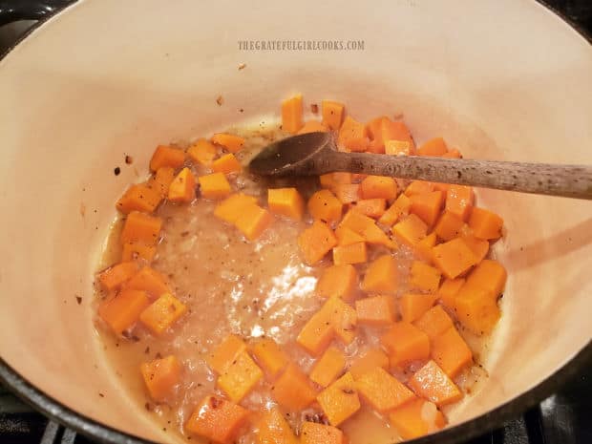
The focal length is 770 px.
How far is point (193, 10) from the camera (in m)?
0.37
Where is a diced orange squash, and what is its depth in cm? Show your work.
Location: (383, 391)
Opposite edges: (356, 380), (409, 400)
Span in pixels = √((409 − 356)² + (400 − 380)²) = 57 px
Real span ≈ 2.3 cm
Depth = focal length × real span / span in pixels = 770 × 2.3 / 57 = 31.1 cm
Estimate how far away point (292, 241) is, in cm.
37.2
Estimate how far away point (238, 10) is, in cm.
37.7
